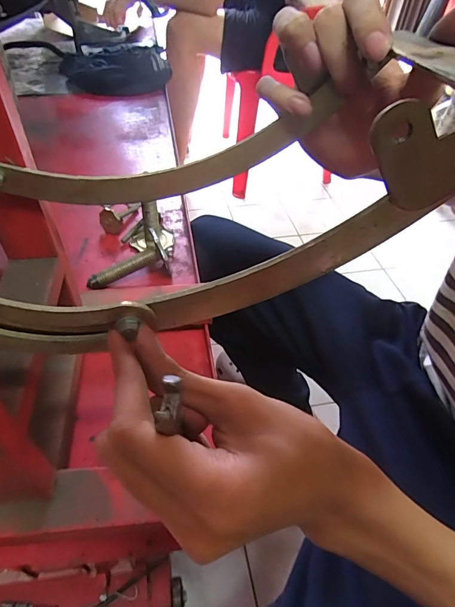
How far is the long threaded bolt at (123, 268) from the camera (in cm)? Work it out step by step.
Edge pixels: (87, 287), (158, 252)
True size ≈ 8.9 cm
Size in pixels = √((158 - 87)² + (287 - 252)²) = 79 px
Focal length ≈ 380 px
Distance from the camera = focal length · true size / size in pixels = 380 · 8.9 / 79 = 42.8 cm
